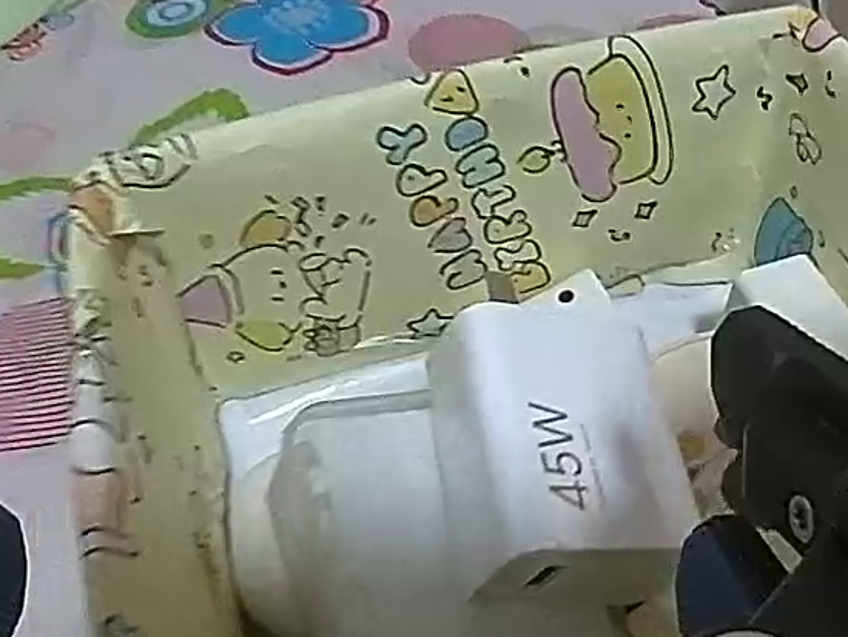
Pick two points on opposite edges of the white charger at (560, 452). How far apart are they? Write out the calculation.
Real size ≈ 4.8 cm
Opposite edges: (439, 471), (674, 435)
Apparent size = √((674 − 439)² + (471 − 435)²) = 238 px
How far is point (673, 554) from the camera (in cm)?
16.5
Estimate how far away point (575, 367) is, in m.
0.186
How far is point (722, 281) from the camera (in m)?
0.273
